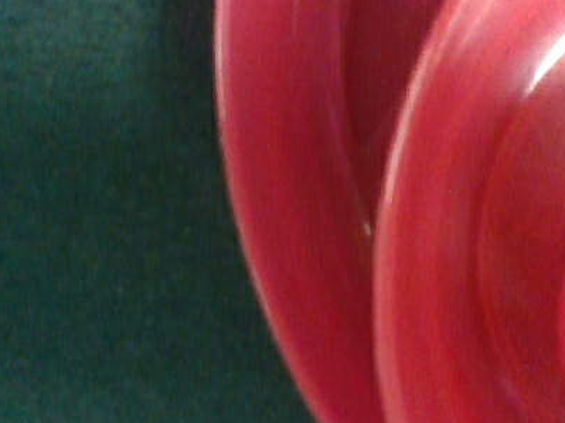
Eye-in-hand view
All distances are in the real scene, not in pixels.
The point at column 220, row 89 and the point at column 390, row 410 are 0.050 metres apart.
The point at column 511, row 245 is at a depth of 0.124 metres.
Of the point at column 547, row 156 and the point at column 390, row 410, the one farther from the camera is the point at column 547, row 156.
